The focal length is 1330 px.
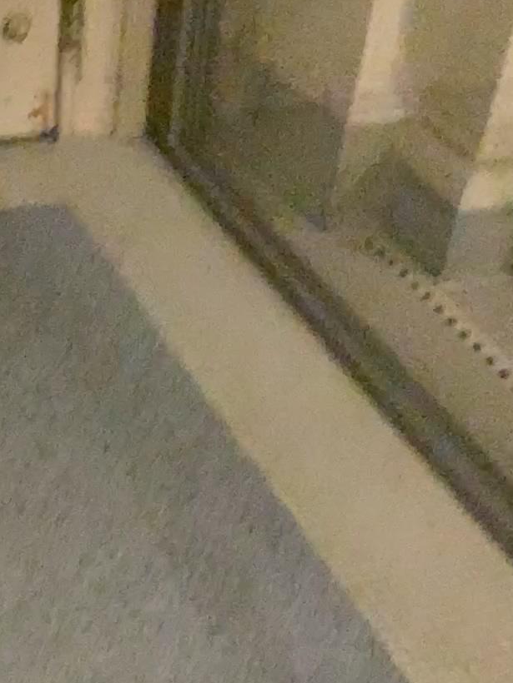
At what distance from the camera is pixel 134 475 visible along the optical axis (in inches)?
79.7

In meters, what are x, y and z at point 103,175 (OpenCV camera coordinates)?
(-0.32, -0.35, 2.79)

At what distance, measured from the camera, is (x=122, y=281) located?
8.10 feet

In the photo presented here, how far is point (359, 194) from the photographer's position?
2675 mm

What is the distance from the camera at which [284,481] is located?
6.74 feet

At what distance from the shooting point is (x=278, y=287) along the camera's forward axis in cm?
256

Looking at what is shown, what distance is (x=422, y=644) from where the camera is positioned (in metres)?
1.81

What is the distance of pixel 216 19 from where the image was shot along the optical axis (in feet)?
9.35

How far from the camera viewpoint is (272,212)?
2786mm

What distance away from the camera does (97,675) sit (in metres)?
1.68
